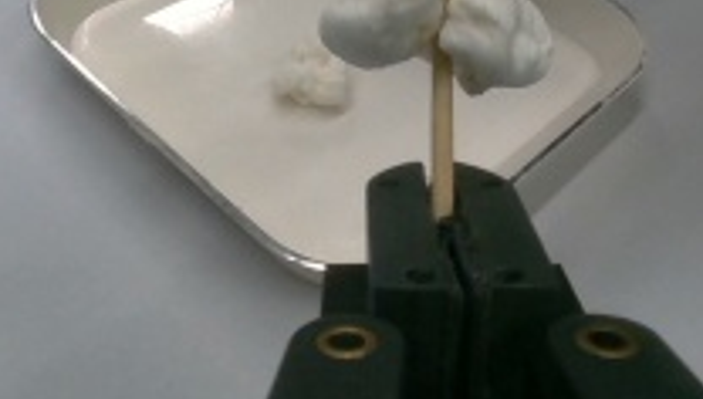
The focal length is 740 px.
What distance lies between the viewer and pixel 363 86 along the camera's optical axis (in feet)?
0.751

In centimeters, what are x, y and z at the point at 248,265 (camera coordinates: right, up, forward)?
(-2.6, -1.7, 18.7)

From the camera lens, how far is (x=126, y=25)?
0.777 feet

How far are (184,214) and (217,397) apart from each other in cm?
5.2

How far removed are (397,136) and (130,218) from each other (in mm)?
79

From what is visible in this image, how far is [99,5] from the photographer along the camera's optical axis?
0.781 feet

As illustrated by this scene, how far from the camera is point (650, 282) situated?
195 mm

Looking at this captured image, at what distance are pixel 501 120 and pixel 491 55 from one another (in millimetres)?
123

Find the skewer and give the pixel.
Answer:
[444,136]

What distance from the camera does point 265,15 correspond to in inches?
9.72

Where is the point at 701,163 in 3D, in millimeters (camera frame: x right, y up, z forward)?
(108, 11, 225)

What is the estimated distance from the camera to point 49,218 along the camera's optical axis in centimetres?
19.0

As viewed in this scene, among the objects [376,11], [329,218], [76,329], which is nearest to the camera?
[376,11]

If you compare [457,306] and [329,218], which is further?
[329,218]

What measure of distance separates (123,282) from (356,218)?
0.061m

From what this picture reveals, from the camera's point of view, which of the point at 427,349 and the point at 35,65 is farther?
the point at 35,65

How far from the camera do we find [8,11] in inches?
9.43

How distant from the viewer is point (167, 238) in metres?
0.190
